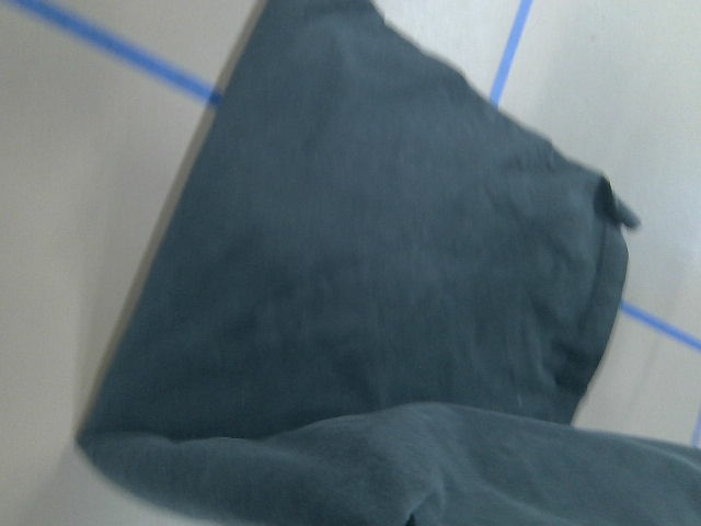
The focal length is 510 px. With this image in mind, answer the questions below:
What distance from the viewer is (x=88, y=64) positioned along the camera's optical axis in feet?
0.864

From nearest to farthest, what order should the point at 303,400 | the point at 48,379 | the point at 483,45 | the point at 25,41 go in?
the point at 25,41
the point at 48,379
the point at 303,400
the point at 483,45

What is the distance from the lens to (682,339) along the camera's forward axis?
524 millimetres

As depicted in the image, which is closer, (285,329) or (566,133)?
(285,329)

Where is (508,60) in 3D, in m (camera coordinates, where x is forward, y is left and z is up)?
(0.377, -0.117, 0.152)

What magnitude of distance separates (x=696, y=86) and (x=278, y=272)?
17.66 inches

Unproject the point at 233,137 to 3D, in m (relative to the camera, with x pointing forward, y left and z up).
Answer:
(0.293, 0.067, 0.074)

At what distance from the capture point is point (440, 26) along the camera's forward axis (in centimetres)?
34.8

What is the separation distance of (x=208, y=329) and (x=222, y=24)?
6.88 inches

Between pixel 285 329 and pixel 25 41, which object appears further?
pixel 285 329

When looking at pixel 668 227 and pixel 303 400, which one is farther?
pixel 668 227

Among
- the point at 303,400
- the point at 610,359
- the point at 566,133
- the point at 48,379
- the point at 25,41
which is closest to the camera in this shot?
the point at 25,41

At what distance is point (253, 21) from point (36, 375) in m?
0.231

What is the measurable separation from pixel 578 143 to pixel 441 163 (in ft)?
0.474

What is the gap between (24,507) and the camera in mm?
273

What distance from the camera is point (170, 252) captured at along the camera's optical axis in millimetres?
289

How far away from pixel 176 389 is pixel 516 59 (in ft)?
1.081

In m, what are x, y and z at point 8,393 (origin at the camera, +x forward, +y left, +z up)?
(0.265, 0.179, -0.067)

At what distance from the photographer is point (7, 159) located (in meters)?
0.253

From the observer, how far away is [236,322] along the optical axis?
302mm

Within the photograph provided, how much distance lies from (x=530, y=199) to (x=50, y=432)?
353 millimetres

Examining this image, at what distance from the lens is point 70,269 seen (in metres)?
0.271

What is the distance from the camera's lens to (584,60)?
0.413m
